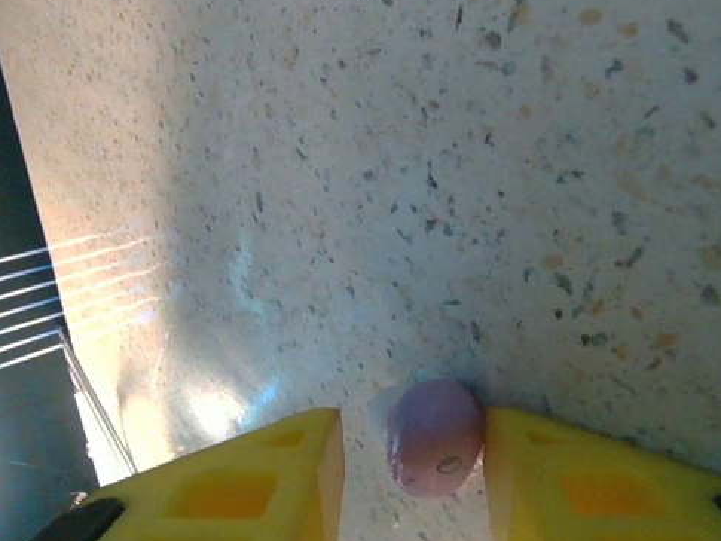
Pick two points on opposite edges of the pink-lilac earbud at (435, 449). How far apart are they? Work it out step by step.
True size ≈ 1.9 cm
Opposite edges: (435, 379), (435, 497)
Size in the image = 497 − 379 = 118 px
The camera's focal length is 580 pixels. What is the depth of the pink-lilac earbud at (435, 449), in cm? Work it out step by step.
Depth = focal length × true size / size in the image = 580 × 1.9 / 118 = 9.3 cm
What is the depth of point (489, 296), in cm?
8.9
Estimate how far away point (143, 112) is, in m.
0.195
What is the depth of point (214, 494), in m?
0.071
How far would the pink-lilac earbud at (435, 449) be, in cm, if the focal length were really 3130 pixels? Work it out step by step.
Depth = focal length × true size / size in the image = 3130 × 1.9 / 118 = 50.4 cm
